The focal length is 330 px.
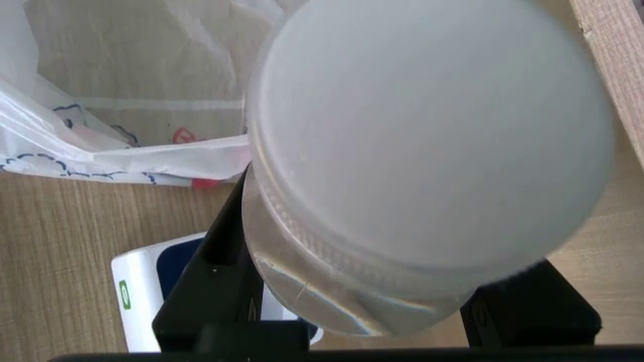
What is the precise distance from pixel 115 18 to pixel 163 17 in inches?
1.55

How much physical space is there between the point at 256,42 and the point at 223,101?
0.082 metres

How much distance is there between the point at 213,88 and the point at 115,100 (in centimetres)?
8.2

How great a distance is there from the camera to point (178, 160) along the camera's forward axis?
210 mm

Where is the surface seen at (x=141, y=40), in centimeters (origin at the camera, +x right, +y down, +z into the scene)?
(-15.1, -11.6, 27.2)

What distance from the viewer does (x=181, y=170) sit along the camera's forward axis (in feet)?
0.714

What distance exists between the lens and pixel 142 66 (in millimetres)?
267

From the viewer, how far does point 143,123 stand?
0.842 feet

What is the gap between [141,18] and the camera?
0.276 metres

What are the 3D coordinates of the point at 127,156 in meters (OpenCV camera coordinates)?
(-0.116, -0.013, 0.194)

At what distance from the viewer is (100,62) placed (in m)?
0.249

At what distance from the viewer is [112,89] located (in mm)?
250

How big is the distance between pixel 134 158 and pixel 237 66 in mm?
161

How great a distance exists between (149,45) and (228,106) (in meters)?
0.080

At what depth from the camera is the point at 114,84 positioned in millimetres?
251

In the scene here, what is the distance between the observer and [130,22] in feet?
0.884

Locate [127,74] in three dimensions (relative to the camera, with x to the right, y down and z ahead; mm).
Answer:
(-155, -83, 259)

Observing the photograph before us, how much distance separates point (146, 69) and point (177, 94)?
30 mm
